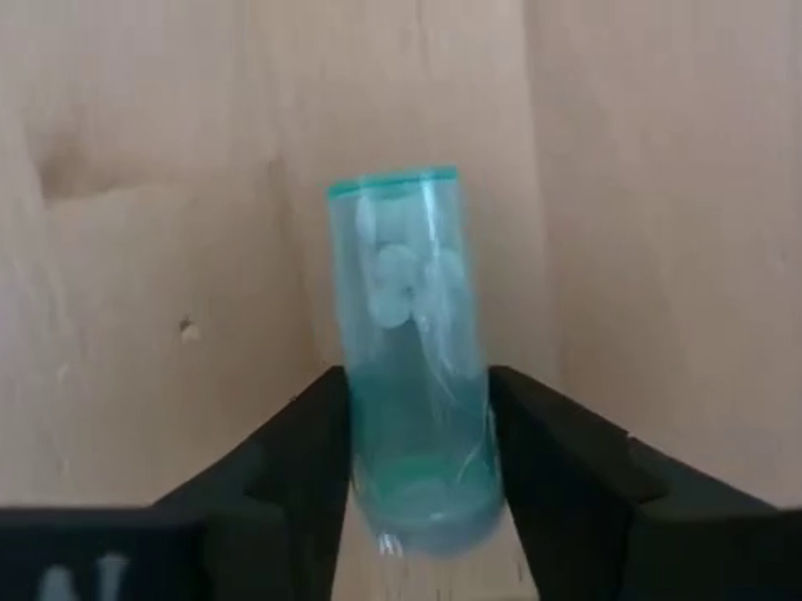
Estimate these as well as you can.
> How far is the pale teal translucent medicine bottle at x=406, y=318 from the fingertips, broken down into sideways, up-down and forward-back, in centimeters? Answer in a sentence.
The TCP reaches the pale teal translucent medicine bottle at x=406, y=318 after a tool-frame translation of 0.6 cm to the left, 2.4 cm up and 1.9 cm back.
